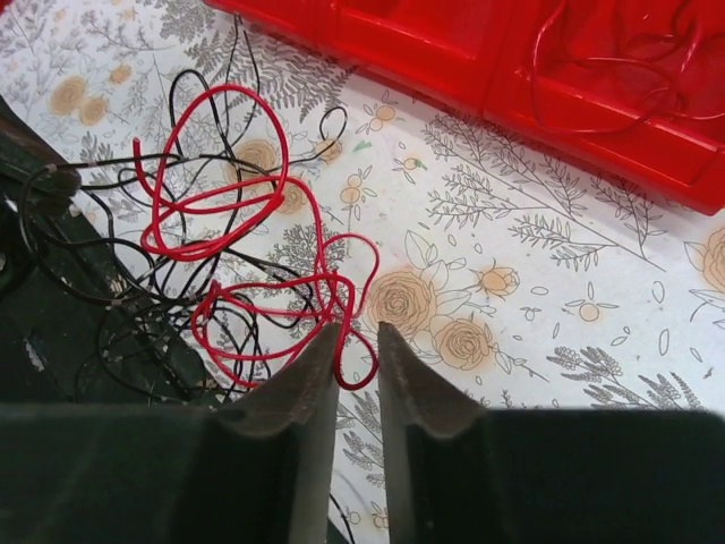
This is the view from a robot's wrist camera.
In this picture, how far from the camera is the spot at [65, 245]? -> 33.7 centimeters.
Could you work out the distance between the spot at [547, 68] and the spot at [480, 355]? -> 16.7 centimeters.
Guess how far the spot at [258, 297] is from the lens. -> 27.8 centimeters.
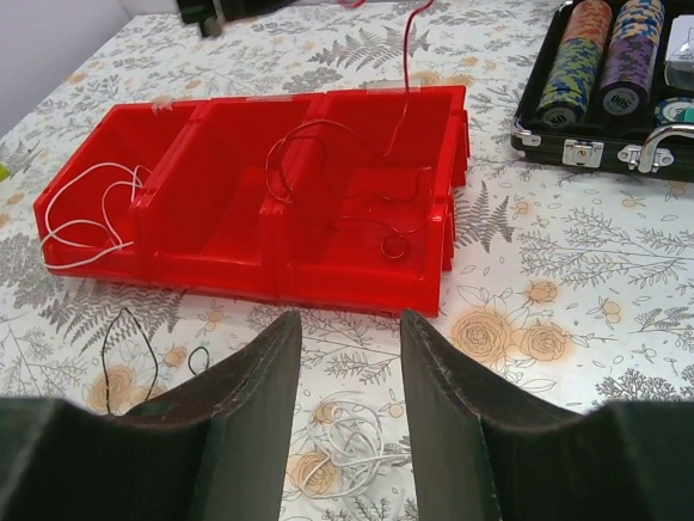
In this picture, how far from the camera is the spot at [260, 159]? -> 48.1 centimeters.
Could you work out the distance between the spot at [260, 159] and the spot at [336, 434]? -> 28.9 centimeters.
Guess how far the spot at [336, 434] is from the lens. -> 30.8 centimeters.
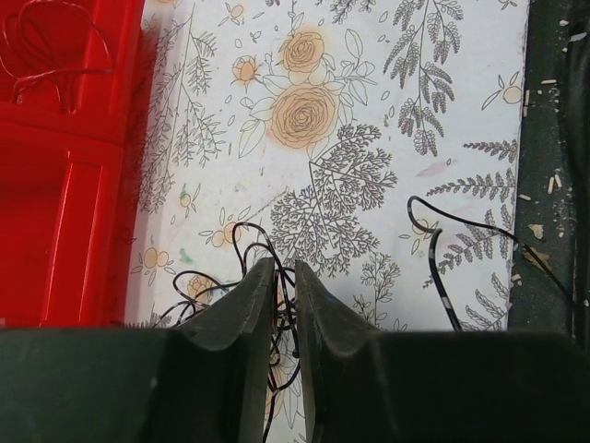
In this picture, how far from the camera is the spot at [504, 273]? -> 15.2 centimeters.
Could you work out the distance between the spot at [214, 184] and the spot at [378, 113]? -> 10.3 centimeters.
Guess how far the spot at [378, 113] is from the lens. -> 18.8 centimeters.
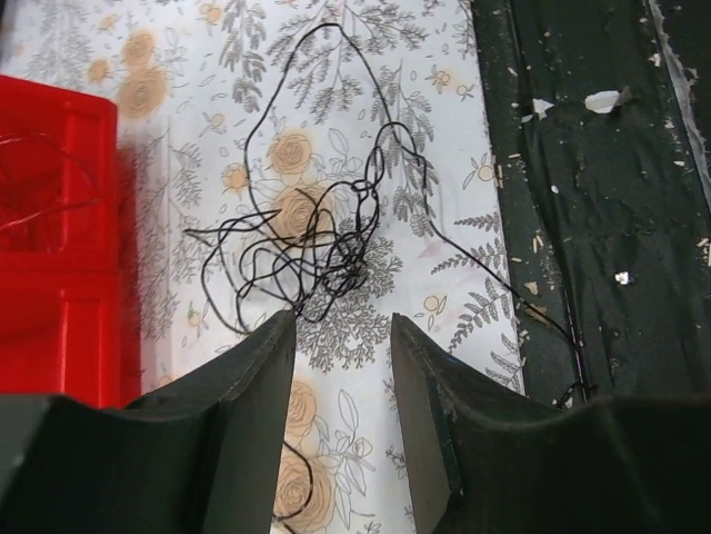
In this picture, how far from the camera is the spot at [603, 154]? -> 21.2 centimeters.
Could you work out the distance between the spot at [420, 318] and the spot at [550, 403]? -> 7.0 centimeters.
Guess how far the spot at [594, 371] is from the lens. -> 19.3 centimeters.
